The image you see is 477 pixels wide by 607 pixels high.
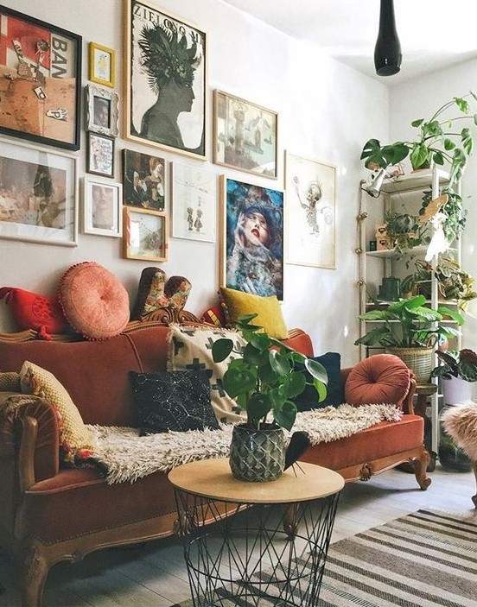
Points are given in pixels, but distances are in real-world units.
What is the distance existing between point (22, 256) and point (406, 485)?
8.02 ft

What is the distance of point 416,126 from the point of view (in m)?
4.12

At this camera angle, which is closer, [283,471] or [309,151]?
[283,471]

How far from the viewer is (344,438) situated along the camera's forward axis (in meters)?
2.74

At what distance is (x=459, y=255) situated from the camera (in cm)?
426

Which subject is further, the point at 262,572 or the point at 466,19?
the point at 466,19

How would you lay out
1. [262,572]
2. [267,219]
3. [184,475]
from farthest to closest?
[267,219] > [262,572] > [184,475]

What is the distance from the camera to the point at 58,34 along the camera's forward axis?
9.09 ft

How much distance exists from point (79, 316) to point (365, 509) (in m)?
1.70

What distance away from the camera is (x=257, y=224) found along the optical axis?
367cm

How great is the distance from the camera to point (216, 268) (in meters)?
3.45

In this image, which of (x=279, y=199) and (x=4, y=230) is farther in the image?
(x=279, y=199)

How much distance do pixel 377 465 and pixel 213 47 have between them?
256 centimetres

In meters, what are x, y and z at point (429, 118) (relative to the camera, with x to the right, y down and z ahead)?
(1.48, -1.44, 4.54)

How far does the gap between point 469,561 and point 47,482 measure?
1.63m

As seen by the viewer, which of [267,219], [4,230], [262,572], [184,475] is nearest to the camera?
[184,475]

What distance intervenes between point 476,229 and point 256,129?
1.82m

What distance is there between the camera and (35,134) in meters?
2.66

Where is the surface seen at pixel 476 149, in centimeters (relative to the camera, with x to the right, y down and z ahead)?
(175, -113, 427)

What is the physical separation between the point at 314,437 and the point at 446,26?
294 centimetres

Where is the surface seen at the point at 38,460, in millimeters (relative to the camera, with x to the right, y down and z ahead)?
(-628, 494, 1829)

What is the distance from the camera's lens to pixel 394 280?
13.9 ft

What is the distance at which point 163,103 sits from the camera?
3186mm
